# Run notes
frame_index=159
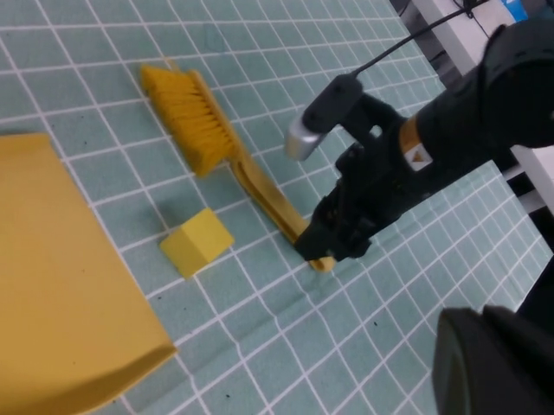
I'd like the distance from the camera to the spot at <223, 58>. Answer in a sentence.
The z-distance from the camera to the spot at <223, 58> is 56.2 centimetres.
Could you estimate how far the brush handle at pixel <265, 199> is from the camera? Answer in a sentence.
The brush handle at pixel <265, 199> appears at a camera distance of 48.4 centimetres.
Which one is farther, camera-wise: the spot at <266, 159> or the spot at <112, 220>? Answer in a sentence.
In terms of distance to the camera, between the spot at <266, 159> and the spot at <112, 220> the larger belongs to the spot at <266, 159>.
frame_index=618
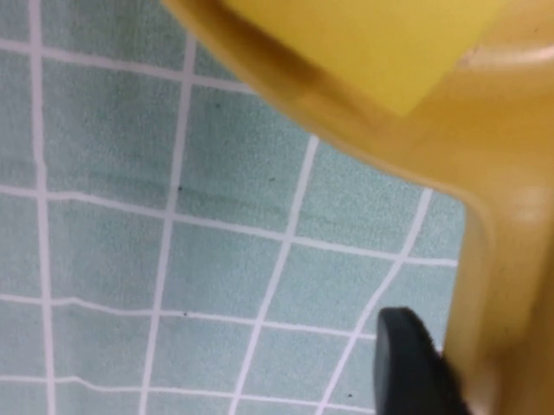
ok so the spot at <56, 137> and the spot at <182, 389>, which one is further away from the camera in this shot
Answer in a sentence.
Of the pair the spot at <56, 137> and the spot at <182, 389>, the one farther out is the spot at <182, 389>.
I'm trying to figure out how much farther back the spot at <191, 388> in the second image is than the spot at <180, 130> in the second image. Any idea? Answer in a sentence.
The spot at <191, 388> in the second image is farther from the camera than the spot at <180, 130> in the second image by 6.9 centimetres.
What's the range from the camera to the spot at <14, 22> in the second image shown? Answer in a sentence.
Relative to the camera, the spot at <14, 22> in the second image shown sits at a depth of 13.3 centimetres.
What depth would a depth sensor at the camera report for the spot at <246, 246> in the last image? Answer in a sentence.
From where the picture was taken, the spot at <246, 246> in the last image is about 18.0 centimetres away.
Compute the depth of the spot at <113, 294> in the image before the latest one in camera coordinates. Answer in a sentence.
The spot at <113, 294> in the image before the latest one lies at roughly 36.5 centimetres from the camera.
